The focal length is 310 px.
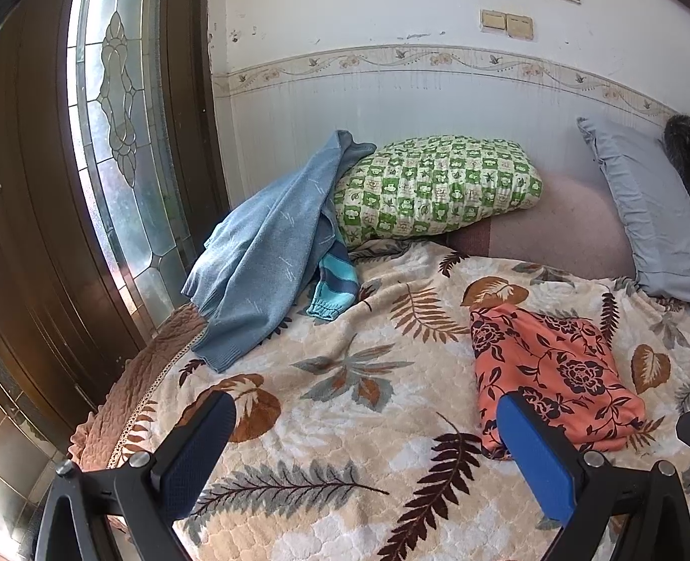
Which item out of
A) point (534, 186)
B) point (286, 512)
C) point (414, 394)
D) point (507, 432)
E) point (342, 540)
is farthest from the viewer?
point (534, 186)

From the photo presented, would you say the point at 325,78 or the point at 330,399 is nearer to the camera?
the point at 330,399

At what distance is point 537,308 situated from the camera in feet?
1.734

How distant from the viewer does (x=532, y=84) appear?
0.695 metres

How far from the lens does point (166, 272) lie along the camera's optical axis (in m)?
0.920

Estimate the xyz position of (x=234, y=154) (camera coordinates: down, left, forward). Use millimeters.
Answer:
(-519, 456, 1133)

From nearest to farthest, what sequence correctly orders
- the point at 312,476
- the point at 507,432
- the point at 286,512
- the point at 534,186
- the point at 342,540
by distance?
the point at 507,432 → the point at 342,540 → the point at 286,512 → the point at 312,476 → the point at 534,186

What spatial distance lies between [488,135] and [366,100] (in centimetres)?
41.5

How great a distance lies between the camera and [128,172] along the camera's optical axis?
70.5cm

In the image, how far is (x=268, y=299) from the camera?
556 millimetres

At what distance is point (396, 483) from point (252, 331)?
33.4 centimetres

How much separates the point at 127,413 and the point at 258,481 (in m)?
0.252

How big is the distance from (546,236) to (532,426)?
0.731 metres

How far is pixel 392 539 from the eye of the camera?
0.724 ft

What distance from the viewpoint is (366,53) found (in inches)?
32.12

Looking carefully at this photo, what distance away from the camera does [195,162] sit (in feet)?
3.193

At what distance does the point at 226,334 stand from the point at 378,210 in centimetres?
39.2

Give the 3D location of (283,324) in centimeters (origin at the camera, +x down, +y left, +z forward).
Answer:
(7.7, 11.0, 53.4)

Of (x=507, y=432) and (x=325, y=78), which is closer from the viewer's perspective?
(x=507, y=432)

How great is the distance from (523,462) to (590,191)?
0.921m

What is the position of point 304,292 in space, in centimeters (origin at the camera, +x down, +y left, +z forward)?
(2.3, 8.0, 60.3)

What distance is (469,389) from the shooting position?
385 mm

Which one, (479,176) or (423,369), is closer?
(423,369)
